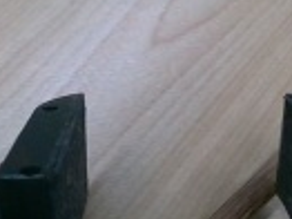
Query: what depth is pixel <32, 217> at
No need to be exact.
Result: Approximately 7 cm.
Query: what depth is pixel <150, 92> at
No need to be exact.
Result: Approximately 13 cm.
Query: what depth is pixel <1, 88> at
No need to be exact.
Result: Approximately 12 cm.
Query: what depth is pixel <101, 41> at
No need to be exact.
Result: Approximately 13 cm.
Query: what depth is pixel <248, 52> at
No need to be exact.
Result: Approximately 14 cm.
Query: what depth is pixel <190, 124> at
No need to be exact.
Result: Approximately 12 cm.
